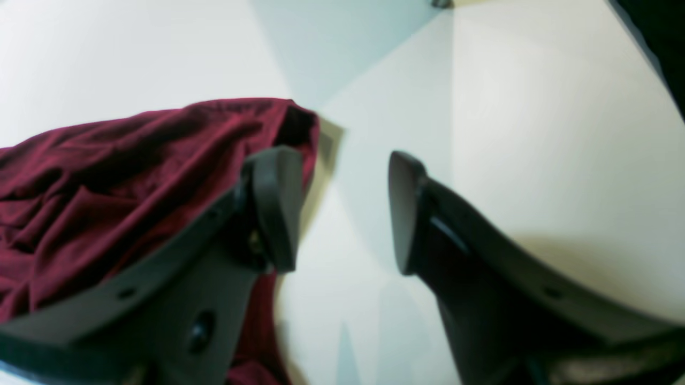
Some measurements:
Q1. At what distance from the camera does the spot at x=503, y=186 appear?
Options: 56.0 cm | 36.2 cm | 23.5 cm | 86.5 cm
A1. 23.5 cm

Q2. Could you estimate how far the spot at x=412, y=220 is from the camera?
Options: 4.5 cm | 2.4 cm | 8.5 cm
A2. 8.5 cm

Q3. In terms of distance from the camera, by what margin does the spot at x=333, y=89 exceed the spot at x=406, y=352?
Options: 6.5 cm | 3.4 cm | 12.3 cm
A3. 6.5 cm

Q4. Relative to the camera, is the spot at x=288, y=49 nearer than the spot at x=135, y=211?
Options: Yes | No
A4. No

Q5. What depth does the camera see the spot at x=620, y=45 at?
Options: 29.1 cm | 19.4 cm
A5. 29.1 cm

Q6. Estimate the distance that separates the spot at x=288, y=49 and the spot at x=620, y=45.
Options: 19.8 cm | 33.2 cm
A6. 33.2 cm

